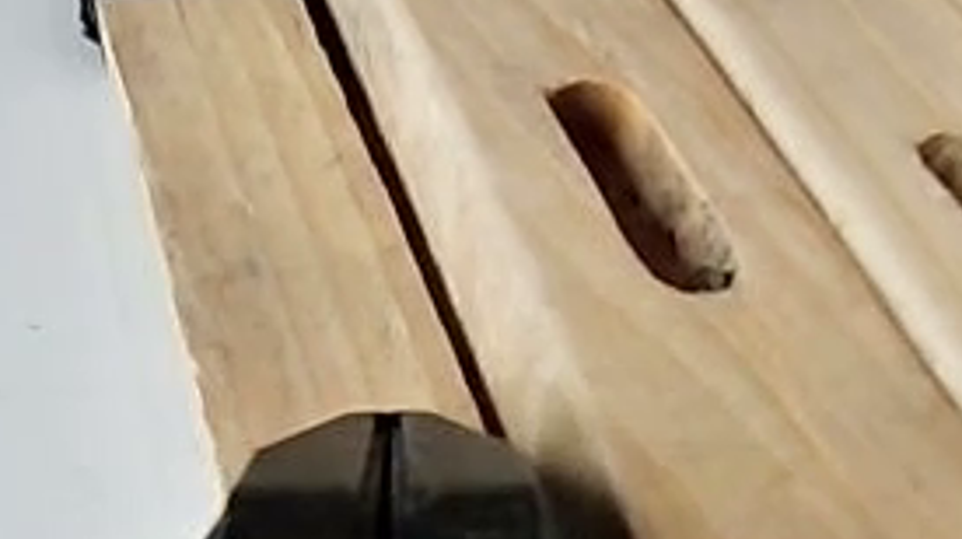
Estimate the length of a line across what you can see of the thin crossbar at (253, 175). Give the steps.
Actual size ~ 2.6 cm
Endpoints: (151, 206), (376, 139)
Apparent size = sqrt((376 - 151)**2 + (206 - 139)**2) = 235 px
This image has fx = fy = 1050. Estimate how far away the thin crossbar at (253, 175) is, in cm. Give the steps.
Depth = focal length * actual size / apparent size = 1050 * 2.6 / 235 = 11.6 cm
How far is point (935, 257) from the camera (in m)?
0.100
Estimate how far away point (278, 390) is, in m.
0.100
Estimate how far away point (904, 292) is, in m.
0.097
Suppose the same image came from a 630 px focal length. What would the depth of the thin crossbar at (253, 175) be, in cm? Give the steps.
Depth = focal length * actual size / apparent size = 630 * 2.6 / 235 = 7.0 cm
